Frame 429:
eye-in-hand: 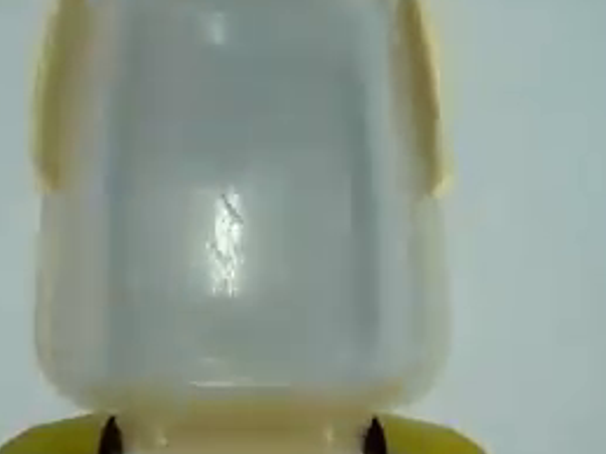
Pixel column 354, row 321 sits 200 mm from the camera.
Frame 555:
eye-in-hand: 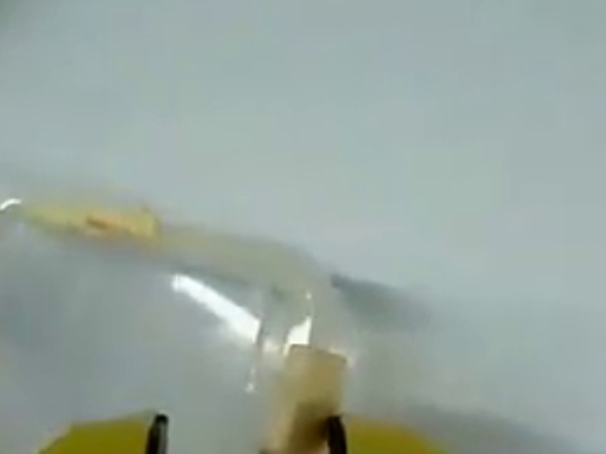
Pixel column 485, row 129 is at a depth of 194 mm.
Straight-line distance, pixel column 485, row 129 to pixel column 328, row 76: 82 mm.
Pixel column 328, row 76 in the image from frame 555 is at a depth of 235 mm.
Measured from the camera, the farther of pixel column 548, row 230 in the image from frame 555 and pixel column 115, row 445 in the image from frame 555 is pixel column 548, row 230 in the image from frame 555.
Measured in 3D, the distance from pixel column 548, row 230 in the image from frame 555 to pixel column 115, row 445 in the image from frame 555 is 160 mm.
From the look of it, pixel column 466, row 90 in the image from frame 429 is 231 mm from the camera.
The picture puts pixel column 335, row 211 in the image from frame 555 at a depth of 211 mm.
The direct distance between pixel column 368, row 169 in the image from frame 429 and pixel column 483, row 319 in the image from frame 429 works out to 85 mm.
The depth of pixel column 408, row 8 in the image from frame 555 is 228 mm.
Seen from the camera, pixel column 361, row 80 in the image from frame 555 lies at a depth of 227 mm.
